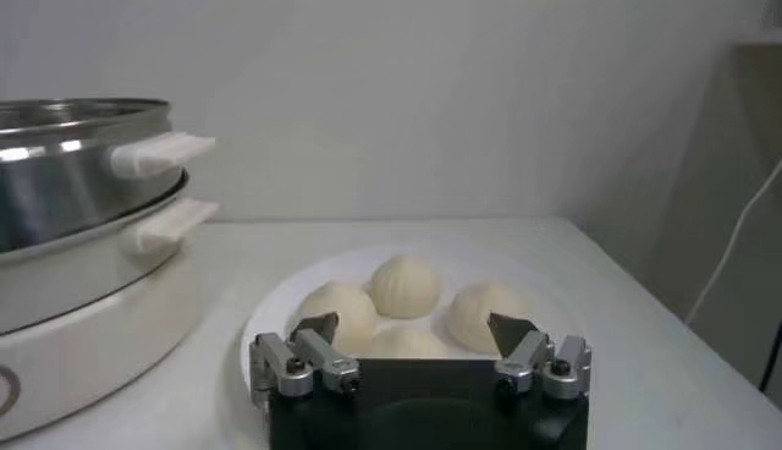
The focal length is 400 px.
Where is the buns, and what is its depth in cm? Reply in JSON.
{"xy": [403, 286], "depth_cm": 40.2}
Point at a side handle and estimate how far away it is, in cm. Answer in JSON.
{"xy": [161, 152], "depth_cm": 28.9}
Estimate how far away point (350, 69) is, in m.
0.570
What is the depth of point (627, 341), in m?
0.402
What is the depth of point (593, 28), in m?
0.548
